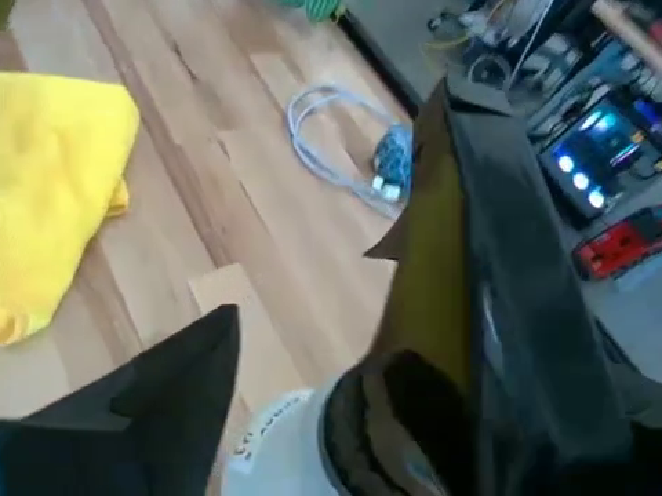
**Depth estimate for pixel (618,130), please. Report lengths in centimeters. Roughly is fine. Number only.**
232

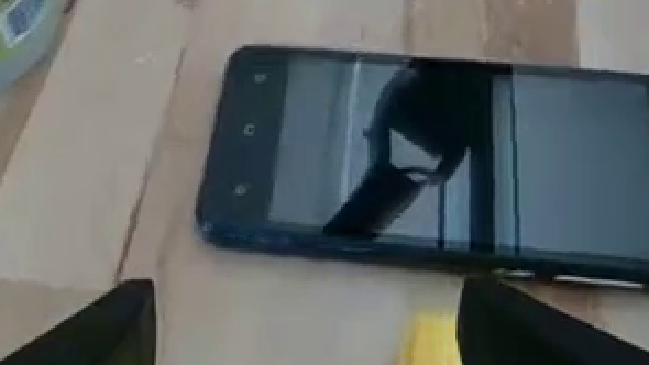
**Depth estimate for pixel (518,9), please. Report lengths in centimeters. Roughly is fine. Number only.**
26

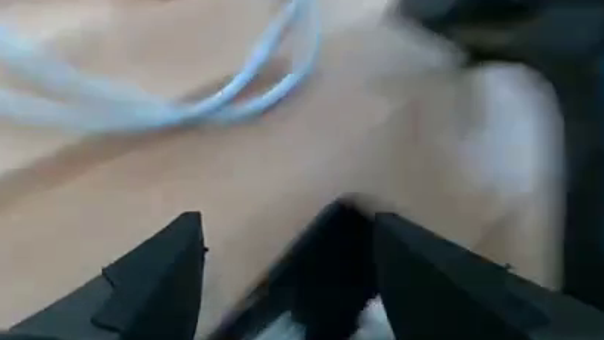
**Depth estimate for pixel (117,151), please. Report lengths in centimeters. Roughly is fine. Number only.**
13

